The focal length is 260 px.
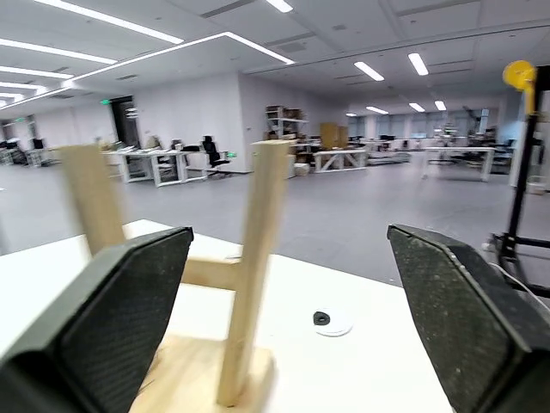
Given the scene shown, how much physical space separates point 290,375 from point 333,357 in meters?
0.052

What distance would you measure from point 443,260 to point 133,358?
81 millimetres

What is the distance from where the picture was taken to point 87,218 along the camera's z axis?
0.226m

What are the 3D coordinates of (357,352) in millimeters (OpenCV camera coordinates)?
(80, 152, 298)

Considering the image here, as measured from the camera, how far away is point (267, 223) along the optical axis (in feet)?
0.560

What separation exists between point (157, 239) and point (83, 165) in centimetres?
19.6

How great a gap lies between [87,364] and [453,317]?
7.9 cm

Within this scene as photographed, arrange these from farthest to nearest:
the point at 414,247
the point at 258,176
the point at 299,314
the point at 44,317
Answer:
the point at 299,314 > the point at 258,176 > the point at 414,247 > the point at 44,317

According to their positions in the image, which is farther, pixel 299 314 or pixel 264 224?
pixel 299 314

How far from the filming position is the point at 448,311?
65 mm

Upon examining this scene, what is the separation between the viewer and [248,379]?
247mm

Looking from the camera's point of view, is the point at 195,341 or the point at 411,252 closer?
the point at 411,252

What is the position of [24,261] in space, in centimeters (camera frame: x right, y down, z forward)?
(-56.4, 9.3, 55.6)

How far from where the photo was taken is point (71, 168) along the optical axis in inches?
8.24

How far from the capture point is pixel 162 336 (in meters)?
0.078

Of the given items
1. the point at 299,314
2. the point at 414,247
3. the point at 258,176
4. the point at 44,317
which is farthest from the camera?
the point at 299,314

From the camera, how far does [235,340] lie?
194 millimetres

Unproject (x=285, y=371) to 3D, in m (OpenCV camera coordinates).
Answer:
(-0.001, 0.161, 0.276)

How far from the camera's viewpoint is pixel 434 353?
0.232 ft

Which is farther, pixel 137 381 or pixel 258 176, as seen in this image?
pixel 258 176

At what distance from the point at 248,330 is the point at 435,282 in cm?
15.7

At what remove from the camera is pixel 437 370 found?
6.9cm

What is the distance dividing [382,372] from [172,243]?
278 mm
